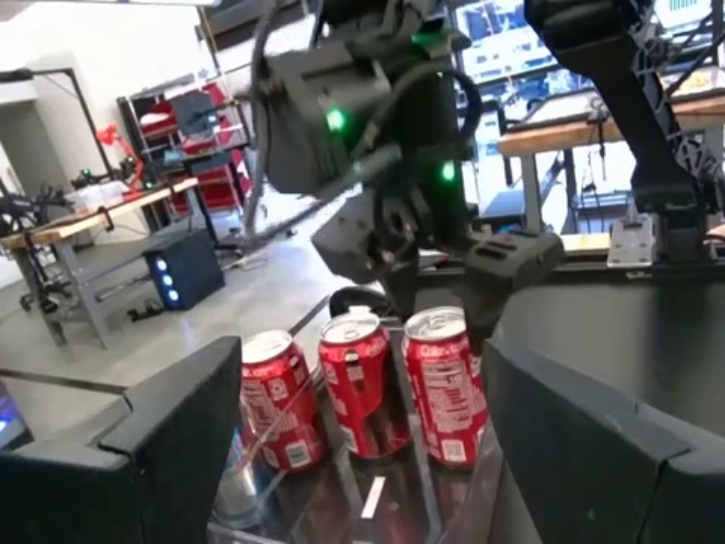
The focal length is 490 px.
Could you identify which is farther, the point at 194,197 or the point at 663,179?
the point at 194,197

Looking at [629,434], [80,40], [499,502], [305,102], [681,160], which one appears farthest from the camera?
[80,40]

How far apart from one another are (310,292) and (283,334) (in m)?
2.524

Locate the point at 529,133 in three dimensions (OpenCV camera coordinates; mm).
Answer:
(632, -527, 1927)

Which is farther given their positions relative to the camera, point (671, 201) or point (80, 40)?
point (80, 40)

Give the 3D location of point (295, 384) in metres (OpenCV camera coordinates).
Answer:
(-0.060, 0.099, 0.426)

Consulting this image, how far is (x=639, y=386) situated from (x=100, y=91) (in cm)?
533.2

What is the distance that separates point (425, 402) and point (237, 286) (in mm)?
3191

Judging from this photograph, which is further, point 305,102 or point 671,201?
point 671,201

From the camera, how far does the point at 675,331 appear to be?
0.533m

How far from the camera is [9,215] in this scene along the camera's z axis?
10.212ft

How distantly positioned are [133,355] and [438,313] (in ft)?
9.094

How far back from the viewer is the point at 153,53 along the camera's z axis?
4.718m

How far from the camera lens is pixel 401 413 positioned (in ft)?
1.431

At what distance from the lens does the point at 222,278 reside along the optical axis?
3503 millimetres

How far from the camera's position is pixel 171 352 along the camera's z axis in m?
2.667

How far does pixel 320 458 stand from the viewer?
1.506 ft

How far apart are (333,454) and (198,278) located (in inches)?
120.98

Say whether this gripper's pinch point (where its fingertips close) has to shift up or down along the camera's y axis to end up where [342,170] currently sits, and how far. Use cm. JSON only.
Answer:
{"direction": "up", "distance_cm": 7.5}

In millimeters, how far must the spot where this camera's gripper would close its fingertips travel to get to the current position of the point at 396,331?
334

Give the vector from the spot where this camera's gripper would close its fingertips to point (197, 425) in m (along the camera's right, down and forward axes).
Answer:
(-0.027, 0.004, -0.035)

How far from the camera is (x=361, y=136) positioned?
0.898ft

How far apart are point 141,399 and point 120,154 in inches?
155.79

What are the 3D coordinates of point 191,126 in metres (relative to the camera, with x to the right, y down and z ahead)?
(-1.495, -1.269, 4.146)

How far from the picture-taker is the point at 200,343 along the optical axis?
8.775ft

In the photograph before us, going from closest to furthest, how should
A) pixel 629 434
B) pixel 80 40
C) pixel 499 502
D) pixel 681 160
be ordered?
pixel 629 434 < pixel 499 502 < pixel 681 160 < pixel 80 40

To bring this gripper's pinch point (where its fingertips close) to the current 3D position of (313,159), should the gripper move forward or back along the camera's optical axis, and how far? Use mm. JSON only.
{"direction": "forward", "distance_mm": 151}
